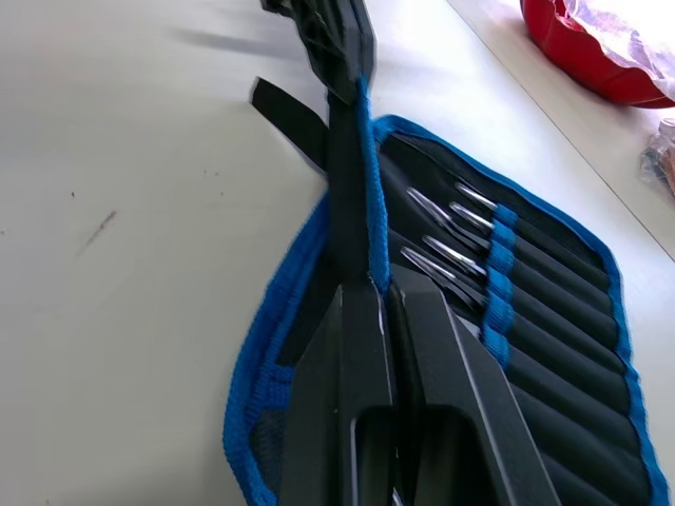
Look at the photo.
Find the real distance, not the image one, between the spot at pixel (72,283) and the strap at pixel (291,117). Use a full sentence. Taking depth into account, the spot at pixel (72,283) and the strap at pixel (291,117) are 11.9 cm apart.
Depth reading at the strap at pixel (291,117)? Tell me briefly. The strap at pixel (291,117) sits 19.7 cm from the camera.
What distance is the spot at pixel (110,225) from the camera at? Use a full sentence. The spot at pixel (110,225) appears at a camera distance of 13.9 cm.
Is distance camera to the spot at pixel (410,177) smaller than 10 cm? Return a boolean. False
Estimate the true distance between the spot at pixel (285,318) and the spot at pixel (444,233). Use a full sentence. distance from the spot at pixel (285,318) to the spot at pixel (444,233) is roughly 9.5 cm
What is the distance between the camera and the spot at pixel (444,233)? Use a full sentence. The z-distance from the camera to the spot at pixel (444,233) is 19.5 cm.
